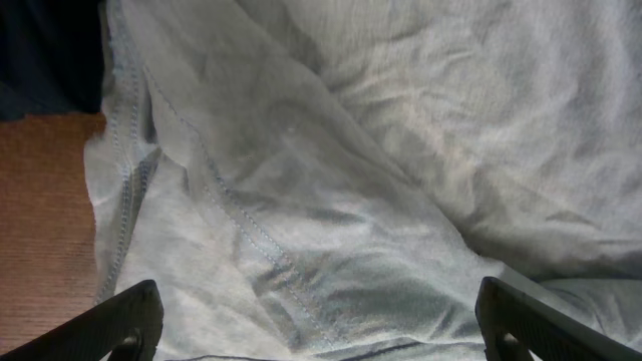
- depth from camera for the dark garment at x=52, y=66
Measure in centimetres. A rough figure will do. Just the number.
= 10
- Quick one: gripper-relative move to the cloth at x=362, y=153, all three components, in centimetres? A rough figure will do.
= right 2, then up 3, then forward 5
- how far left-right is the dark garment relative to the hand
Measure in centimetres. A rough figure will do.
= left 8
